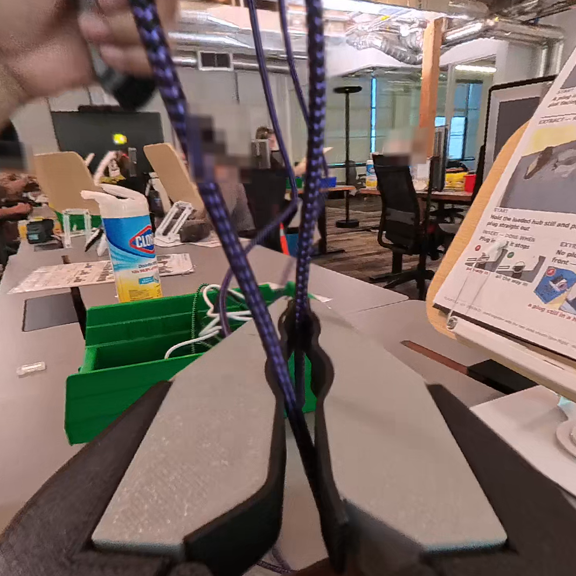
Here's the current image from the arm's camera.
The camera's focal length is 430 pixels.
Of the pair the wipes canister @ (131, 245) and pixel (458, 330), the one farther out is the wipes canister @ (131, 245).
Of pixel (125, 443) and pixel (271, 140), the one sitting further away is pixel (271, 140).
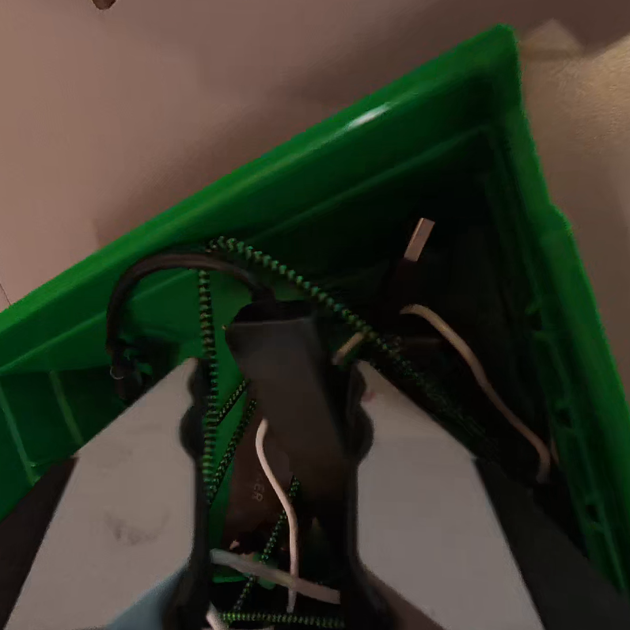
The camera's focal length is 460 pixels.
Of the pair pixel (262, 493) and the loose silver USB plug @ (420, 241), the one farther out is pixel (262, 493).
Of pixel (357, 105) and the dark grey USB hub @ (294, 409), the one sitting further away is the dark grey USB hub @ (294, 409).
